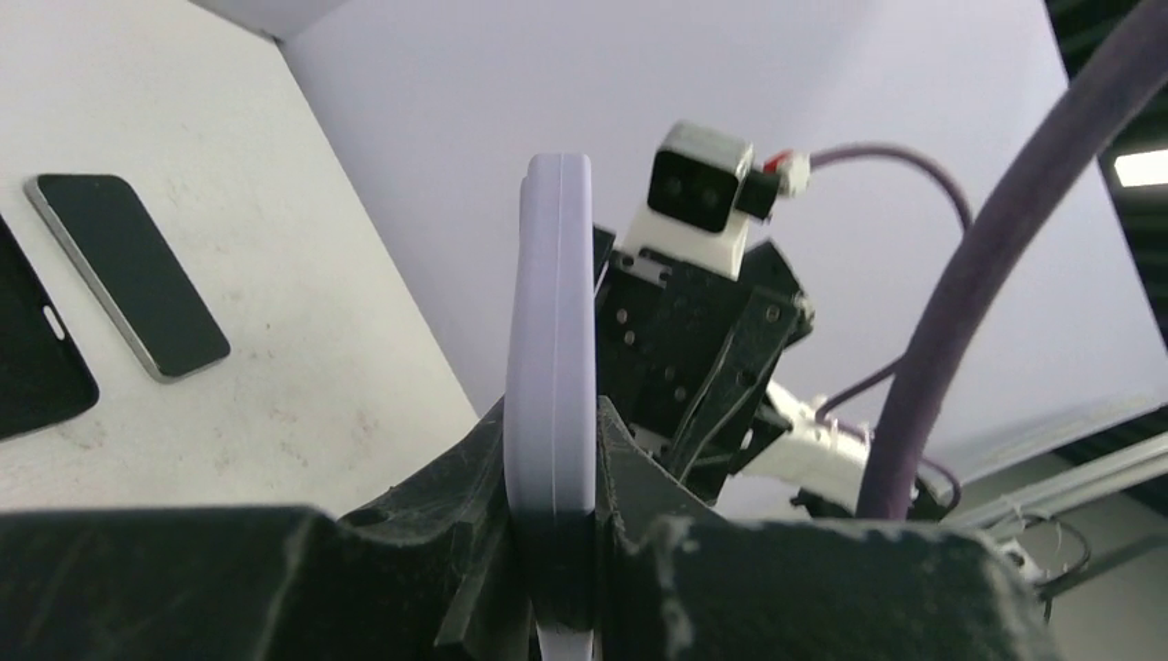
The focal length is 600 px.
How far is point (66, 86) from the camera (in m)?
0.426
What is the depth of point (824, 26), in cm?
77.0
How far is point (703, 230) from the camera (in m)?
0.292
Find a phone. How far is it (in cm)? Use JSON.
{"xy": [95, 214], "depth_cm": 38.8}
